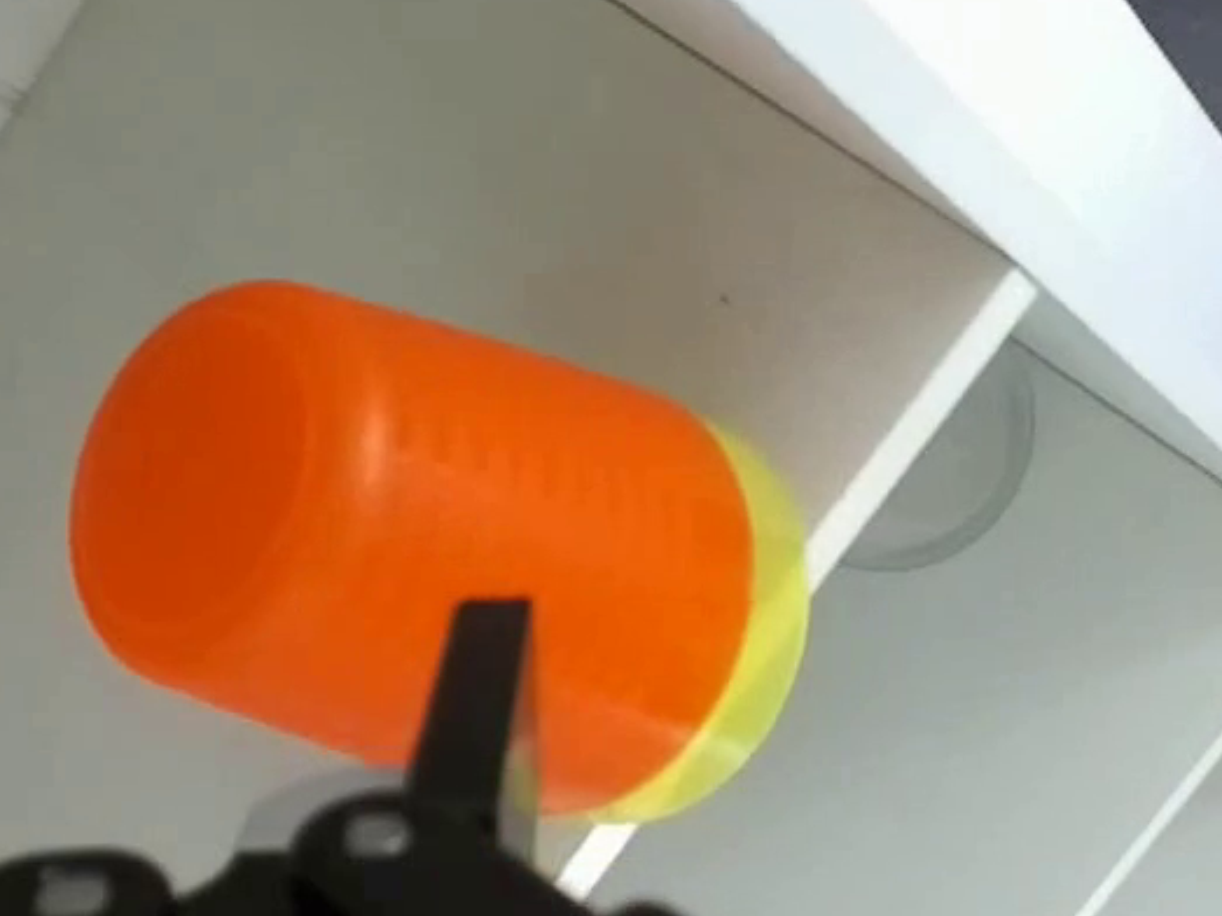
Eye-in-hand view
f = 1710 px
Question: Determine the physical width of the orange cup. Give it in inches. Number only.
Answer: 2.5

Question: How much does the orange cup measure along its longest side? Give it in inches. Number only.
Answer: 4.8

